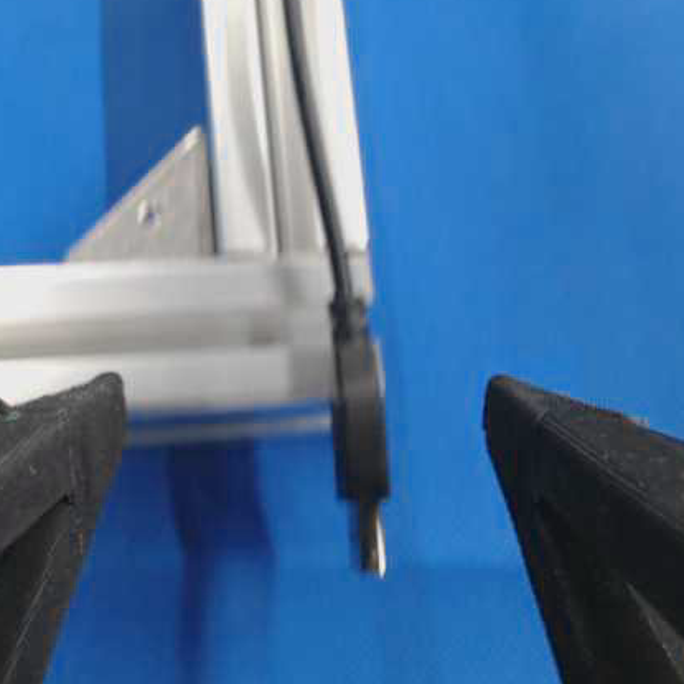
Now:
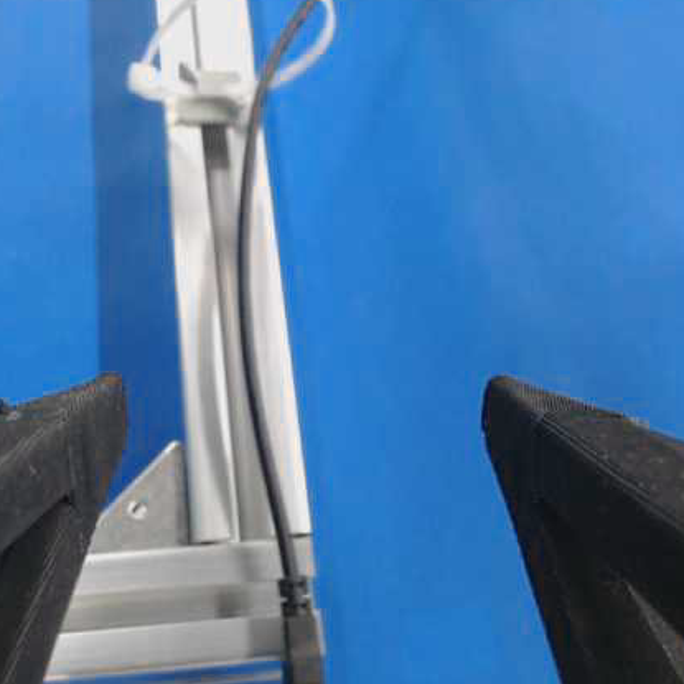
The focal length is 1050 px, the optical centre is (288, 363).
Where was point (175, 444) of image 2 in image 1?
[197, 137]
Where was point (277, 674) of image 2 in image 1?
[325, 422]
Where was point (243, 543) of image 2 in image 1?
[282, 258]
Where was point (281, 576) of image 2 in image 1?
[331, 295]
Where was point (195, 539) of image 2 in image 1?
[221, 248]
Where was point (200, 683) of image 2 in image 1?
[228, 430]
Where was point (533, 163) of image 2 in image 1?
out of view
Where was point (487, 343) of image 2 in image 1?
[592, 34]
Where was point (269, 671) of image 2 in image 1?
[315, 417]
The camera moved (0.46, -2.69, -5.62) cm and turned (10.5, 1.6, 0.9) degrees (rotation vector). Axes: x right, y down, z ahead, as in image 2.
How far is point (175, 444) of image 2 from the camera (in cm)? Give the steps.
Match in image 1: (197, 137)
Lens distortion: small
With the camera's turn undone = (197, 137) rotated by (-10.5, -1.6, -0.9) degrees = (168, 334)
Parallax in y = 334 - 444 = -110 px
Pixels from centre = 334 - 363 = -29 px
Depth = (focal length * move down - pixels from centre * move ahead) / parallax = (1050 * (-2.69) - (-29) * (-5.62)) / (-110) = (-2824.5 - 162.98) / (-110) = -2987.48 / (-110) = 27.2 cm
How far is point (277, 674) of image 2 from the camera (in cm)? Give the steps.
Match in image 1: (325, 422)
Lens distortion: small
With the camera's turn undone = (325, 422) rotated by (-10.5, -1.6, -0.9) degrees = (299, 619)
Parallax in y = 619 - 674 = -55 px
Pixels from centre = 619 - 363 = 256 px
Depth = (focal length * move down - pixels from centre * move ahead) / parallax = (1050 * (-2.69) - 256 * (-5.62)) / (-55) = (-2824.5 - (-1438.72)) / (-55) = -1385.78 / (-55) = 25.2 cm
